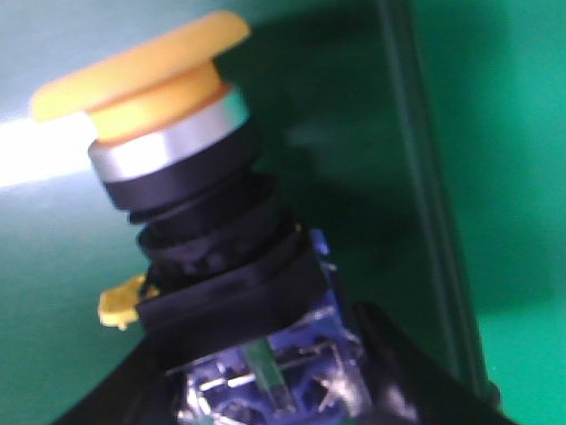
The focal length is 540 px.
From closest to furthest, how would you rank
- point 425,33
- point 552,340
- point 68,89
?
point 68,89 → point 425,33 → point 552,340

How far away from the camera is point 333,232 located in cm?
14.3

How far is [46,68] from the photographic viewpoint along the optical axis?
0.442 ft

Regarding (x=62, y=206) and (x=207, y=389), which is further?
(x=62, y=206)

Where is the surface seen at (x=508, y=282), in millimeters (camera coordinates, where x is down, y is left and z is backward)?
(27, -87, -216)

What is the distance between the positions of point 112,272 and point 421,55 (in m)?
0.10

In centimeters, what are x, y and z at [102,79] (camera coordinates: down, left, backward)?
(-1.9, 2.6, -7.7)

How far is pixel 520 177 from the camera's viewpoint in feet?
0.68

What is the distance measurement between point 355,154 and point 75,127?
0.236 feet

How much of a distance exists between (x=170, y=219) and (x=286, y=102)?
0.200 feet

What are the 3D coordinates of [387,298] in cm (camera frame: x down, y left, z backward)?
(2.3, -2.8, -14.6)

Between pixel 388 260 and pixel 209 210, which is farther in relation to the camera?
pixel 388 260

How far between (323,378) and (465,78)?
0.14 meters

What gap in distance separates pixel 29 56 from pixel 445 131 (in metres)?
0.14

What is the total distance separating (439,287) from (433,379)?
0.07 metres

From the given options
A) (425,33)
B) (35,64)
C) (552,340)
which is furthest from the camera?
(552,340)

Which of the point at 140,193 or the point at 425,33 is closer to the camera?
the point at 140,193

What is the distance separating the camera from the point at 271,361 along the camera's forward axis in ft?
0.29

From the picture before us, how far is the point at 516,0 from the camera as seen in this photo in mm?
195

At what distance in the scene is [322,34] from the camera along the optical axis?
132 mm

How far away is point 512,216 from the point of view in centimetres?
21.0

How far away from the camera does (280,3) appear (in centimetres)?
13.0

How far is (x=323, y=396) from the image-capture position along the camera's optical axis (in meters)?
0.10
